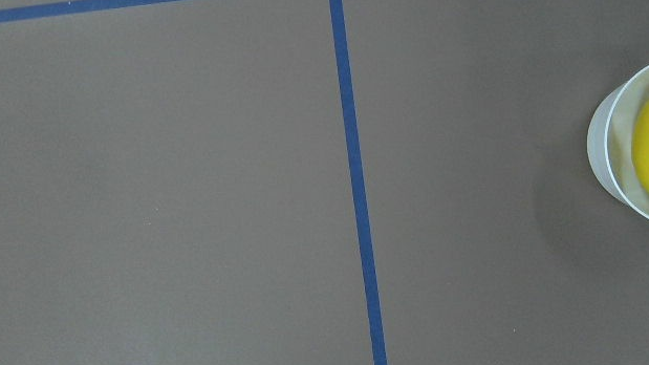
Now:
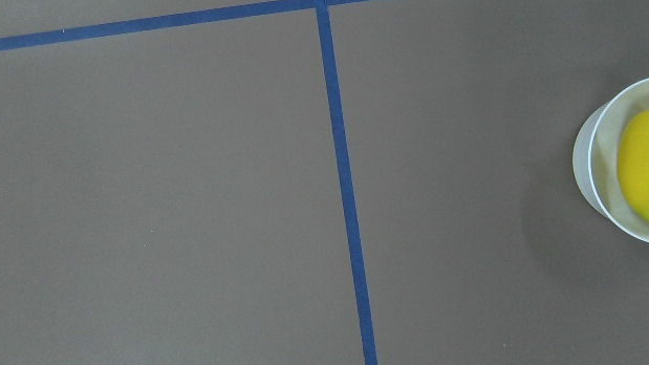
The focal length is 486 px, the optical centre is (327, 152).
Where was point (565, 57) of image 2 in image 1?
[581, 37]
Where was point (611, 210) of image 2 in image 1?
[627, 193]
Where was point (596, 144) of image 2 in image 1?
[611, 126]
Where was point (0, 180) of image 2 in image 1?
[3, 154]
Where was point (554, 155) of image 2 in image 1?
[567, 138]
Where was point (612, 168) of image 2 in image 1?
[627, 151]
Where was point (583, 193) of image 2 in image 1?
[598, 177]
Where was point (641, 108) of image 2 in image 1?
out of view
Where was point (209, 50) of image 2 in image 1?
[217, 25]
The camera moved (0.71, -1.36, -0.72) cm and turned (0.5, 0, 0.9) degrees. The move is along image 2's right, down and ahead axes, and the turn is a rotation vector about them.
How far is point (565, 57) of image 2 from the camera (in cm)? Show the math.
Same point in image 1: (581, 37)
Lens distortion: small
With the camera's turn undone = (581, 37) rotated by (-0.5, 0, -0.9) degrees = (579, 38)
Disparity in y = 38 - 57 = -19 px
Pixels from centre = 38 - 152 = -114 px
Depth = (focal length × move down - pixels from centre × move ahead) / disparity = (486 × (-1.36) - (-114) × (-0.72)) / (-19) = (-660.96 - 82.08) / (-19) = -743.04 / (-19) = 39.1 cm
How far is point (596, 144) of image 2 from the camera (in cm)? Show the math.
Same point in image 1: (611, 126)
Lens distortion: small
With the camera's turn undone = (611, 126) rotated by (-0.5, 0, -0.9) degrees = (610, 126)
Disparity in y = 126 - 144 = -18 px
Pixels from centre = 126 - 152 = -26 px
Depth = (focal length × move down - pixels from centre × move ahead) / disparity = (486 × (-1.36) - (-26) × (-0.72)) / (-18) = (-660.96 - 18.72) / (-18) = -679.68 / (-18) = 37.8 cm
